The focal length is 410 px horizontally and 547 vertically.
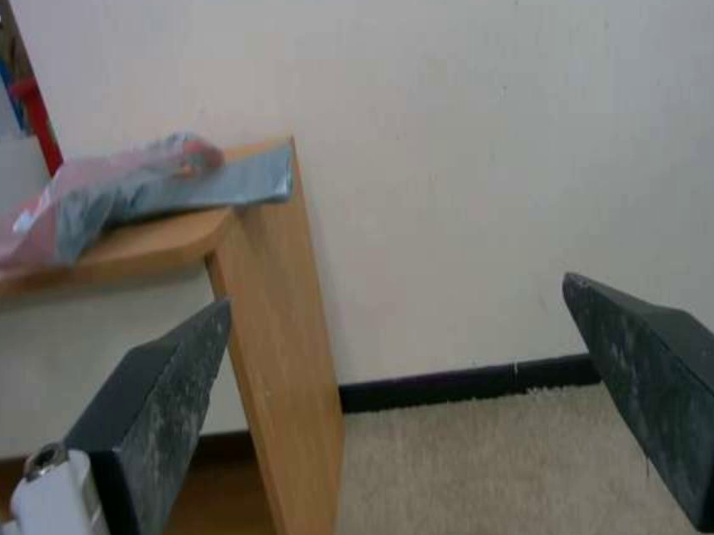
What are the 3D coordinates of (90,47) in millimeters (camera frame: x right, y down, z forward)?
(-429, -267, 665)

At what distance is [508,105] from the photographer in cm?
65.3

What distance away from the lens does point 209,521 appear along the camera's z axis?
25.14 inches

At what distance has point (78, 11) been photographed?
2.125ft

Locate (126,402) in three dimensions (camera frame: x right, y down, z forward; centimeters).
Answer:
(-4.5, 2.0, 8.2)

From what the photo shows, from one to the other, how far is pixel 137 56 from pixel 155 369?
27.84 inches

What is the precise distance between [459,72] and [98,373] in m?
0.571

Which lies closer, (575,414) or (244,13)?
(244,13)

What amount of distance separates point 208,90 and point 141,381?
662mm

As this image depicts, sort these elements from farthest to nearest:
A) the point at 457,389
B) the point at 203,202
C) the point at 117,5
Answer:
1. the point at 457,389
2. the point at 117,5
3. the point at 203,202

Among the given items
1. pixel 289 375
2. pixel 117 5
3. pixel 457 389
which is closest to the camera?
pixel 289 375

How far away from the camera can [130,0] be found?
63.6 cm

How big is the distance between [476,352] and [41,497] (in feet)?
2.681

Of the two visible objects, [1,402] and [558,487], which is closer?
[1,402]

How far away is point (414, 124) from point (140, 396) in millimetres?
637

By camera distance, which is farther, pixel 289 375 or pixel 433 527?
pixel 433 527

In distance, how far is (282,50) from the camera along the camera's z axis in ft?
2.120

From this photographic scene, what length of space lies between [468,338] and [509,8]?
45.0cm

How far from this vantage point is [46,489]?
0.217 ft

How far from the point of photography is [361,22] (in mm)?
626

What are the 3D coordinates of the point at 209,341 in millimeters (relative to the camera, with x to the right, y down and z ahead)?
(-39, 15, 111)

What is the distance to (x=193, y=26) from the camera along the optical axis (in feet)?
2.107

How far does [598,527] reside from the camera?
60.2 centimetres
